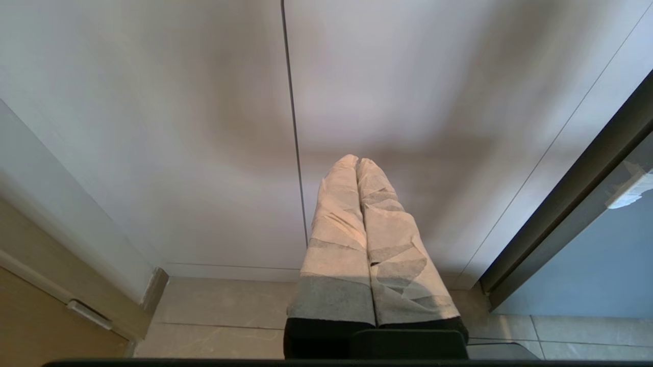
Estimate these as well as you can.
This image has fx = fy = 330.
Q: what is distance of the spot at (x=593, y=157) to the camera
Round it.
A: approximately 0.59 m
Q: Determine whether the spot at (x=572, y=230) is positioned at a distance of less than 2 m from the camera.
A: yes
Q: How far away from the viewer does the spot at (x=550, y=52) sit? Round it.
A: approximately 0.43 m
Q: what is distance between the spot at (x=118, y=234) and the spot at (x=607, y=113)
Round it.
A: approximately 0.99 m
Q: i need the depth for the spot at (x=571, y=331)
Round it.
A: approximately 0.99 m
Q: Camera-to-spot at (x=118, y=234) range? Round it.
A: approximately 0.76 m
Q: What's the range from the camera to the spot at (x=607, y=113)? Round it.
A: approximately 0.51 m
